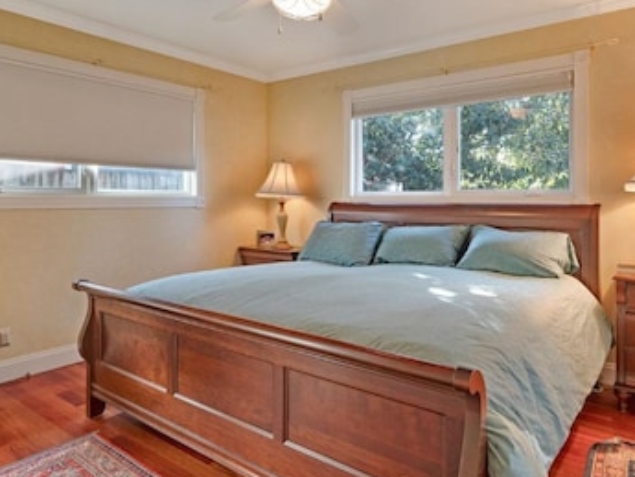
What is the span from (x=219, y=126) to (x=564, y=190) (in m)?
2.90

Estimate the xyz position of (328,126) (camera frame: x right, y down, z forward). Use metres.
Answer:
(0.11, -1.04, 4.54)

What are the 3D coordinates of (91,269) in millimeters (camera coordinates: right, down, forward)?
(-1647, 217, 3696)

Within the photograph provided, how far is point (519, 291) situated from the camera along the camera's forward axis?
250 centimetres

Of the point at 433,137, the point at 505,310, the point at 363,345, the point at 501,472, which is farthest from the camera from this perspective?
the point at 433,137

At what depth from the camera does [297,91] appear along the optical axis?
4764mm

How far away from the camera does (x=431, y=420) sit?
1568 millimetres

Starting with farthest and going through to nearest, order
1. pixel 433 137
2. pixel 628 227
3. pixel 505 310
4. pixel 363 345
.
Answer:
pixel 433 137, pixel 628 227, pixel 505 310, pixel 363 345

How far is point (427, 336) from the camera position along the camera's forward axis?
1.76m

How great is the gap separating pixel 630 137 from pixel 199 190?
3278 millimetres

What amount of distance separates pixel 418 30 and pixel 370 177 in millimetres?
1295

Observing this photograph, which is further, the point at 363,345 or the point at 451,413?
the point at 363,345

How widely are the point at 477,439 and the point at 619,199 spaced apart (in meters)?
2.40

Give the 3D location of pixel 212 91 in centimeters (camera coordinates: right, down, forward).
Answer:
(-94, -133, 441)

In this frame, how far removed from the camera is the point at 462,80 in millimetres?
3722

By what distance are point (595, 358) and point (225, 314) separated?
192cm

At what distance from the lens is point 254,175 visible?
4.93m

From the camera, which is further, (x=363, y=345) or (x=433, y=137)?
(x=433, y=137)

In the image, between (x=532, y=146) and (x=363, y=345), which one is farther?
(x=532, y=146)

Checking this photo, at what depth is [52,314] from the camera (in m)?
3.52

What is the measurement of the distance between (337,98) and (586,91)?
204 centimetres

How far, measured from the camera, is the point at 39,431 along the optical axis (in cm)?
264

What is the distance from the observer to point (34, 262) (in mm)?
3391
